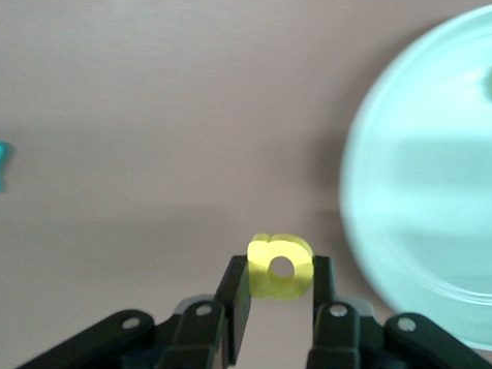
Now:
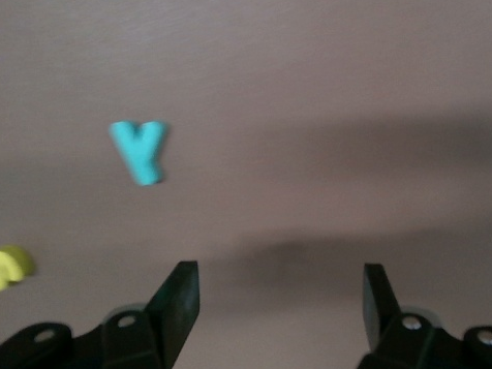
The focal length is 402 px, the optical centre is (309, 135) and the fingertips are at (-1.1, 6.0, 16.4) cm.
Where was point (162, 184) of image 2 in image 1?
[1, 194]
